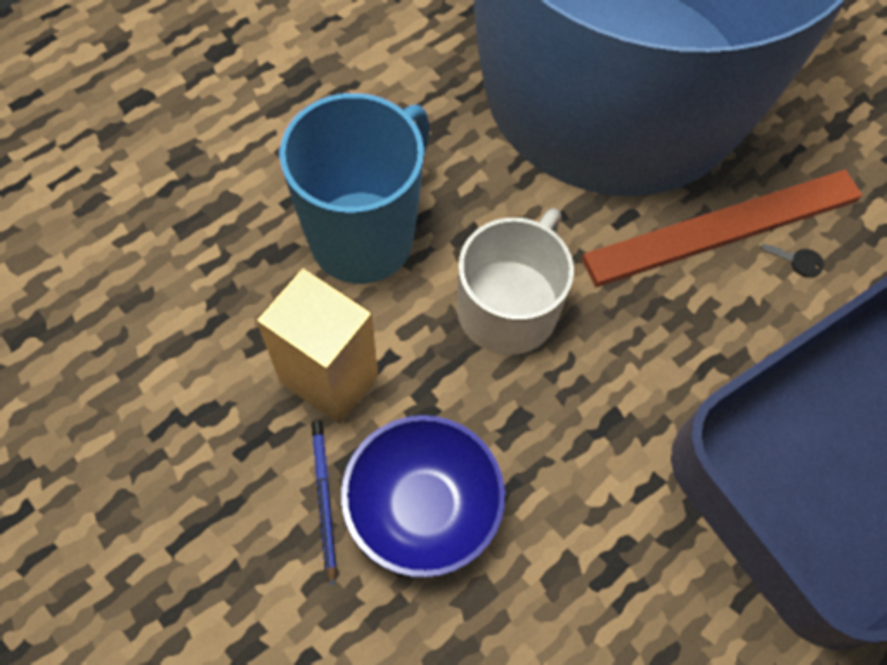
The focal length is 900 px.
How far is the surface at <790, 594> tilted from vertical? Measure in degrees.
1
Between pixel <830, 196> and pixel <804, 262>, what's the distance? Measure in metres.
0.060
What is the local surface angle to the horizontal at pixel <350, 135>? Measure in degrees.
87
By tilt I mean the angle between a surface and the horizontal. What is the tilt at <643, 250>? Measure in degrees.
0
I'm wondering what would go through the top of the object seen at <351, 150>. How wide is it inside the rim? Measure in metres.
0.083
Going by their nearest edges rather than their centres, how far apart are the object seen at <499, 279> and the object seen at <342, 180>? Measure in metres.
0.040
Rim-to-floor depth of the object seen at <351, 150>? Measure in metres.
0.102
